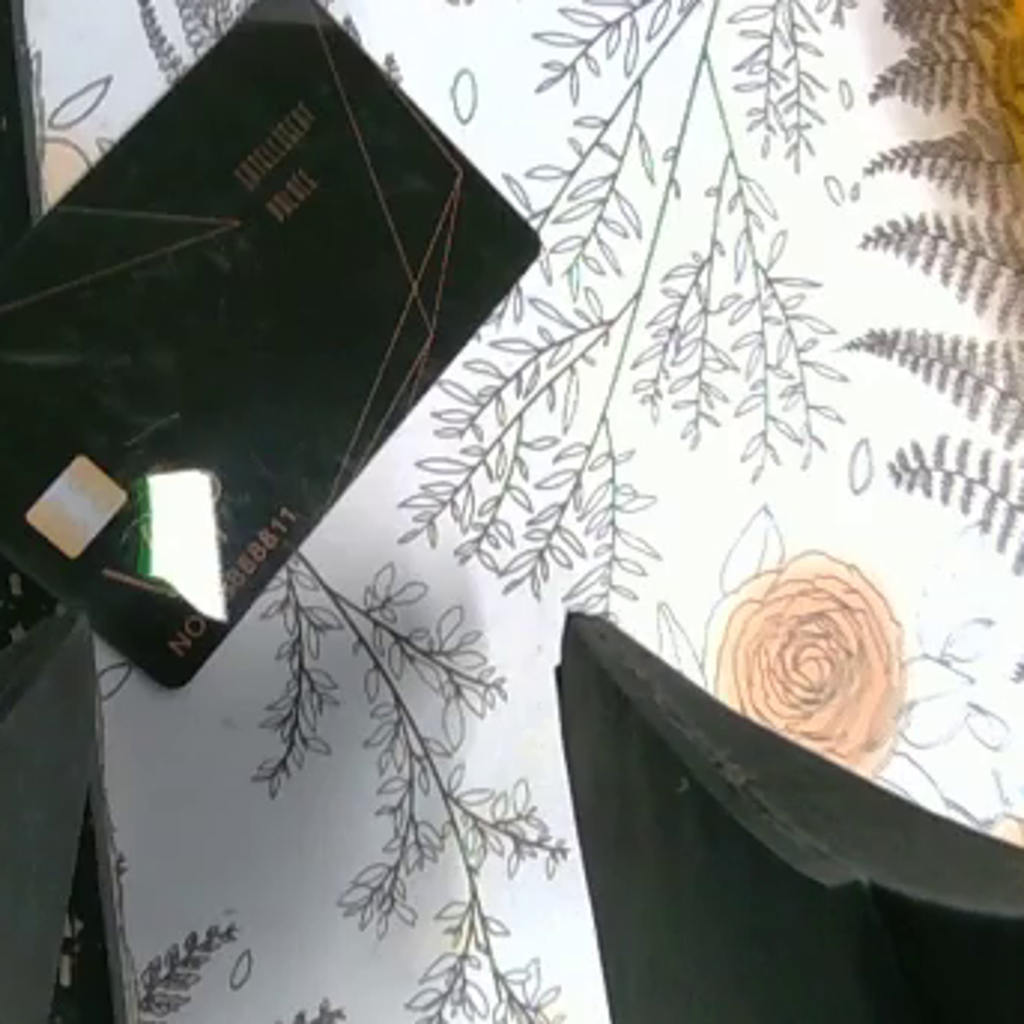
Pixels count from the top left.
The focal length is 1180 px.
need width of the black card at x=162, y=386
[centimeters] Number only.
5.3
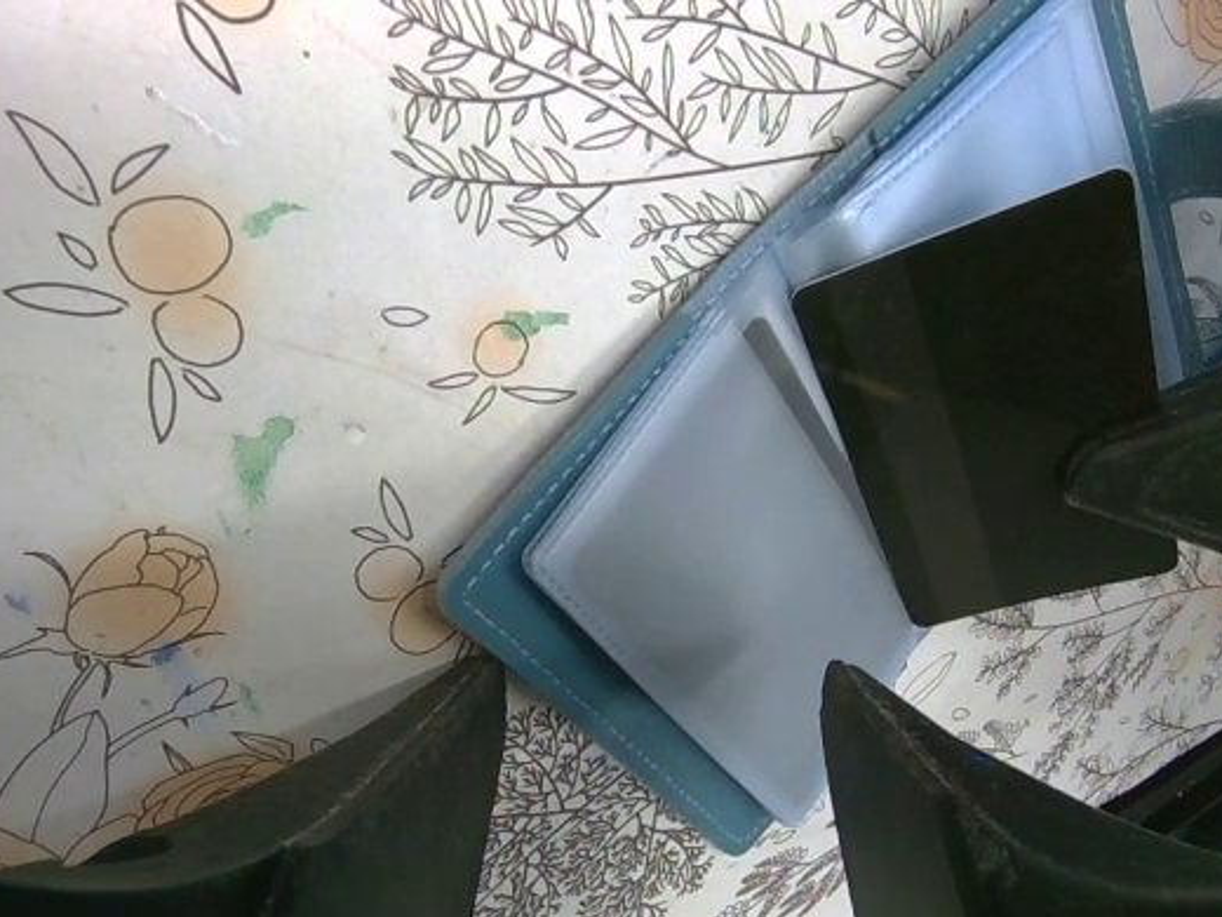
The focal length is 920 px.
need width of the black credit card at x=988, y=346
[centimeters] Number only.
5.3
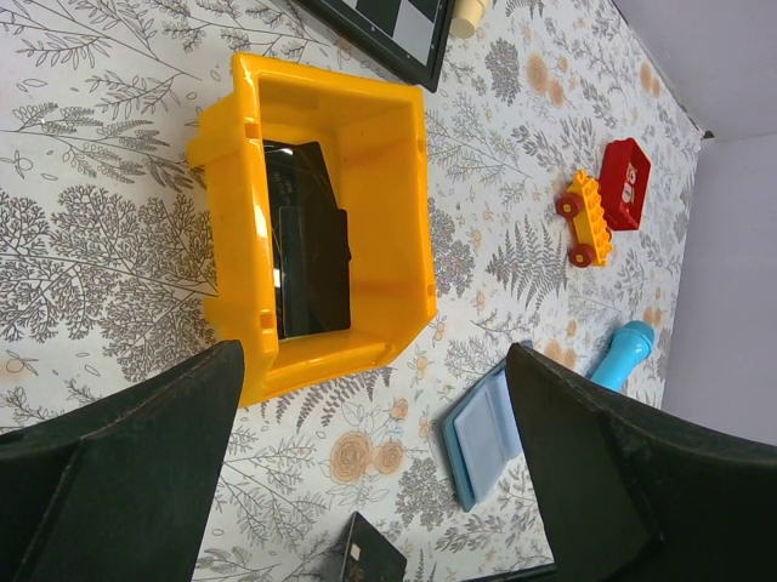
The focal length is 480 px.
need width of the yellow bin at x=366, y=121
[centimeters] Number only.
12.5
